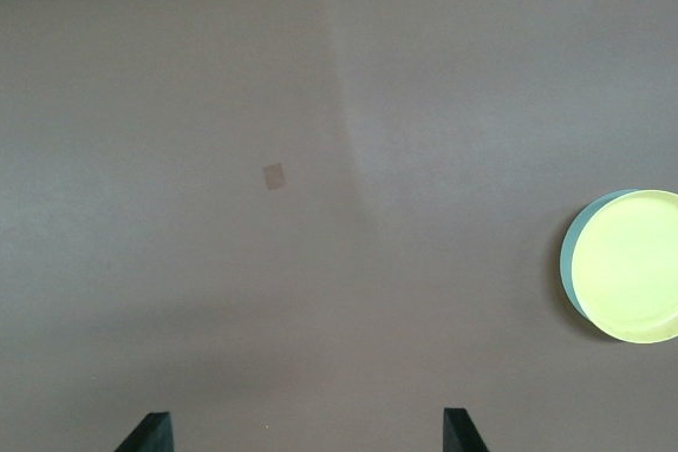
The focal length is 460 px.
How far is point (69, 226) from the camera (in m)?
0.56
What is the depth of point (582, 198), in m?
0.57
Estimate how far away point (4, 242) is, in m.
0.56
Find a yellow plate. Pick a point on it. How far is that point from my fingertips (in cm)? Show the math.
Where the fingertips would meet: pixel (310, 418), depth ~ 16.4 cm
Yellow plate: pixel (644, 251), depth ~ 56.8 cm
Forward = object depth - fingertip depth = 56.8 - 16.4 = 40.4 cm
Right of the fingertips ~ 39.2 cm
Down from the fingertips ~ -5.5 cm
Total distance = sqrt(forward**2 + right**2 + down**2) = sqrt(40.4**2 + 39.2**2 + (-5.5)**2) = 56.6 cm
